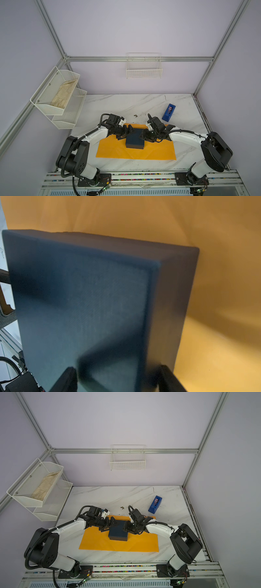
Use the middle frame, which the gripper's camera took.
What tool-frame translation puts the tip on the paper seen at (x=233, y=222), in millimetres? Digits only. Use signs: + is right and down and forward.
[71, -77, 36]
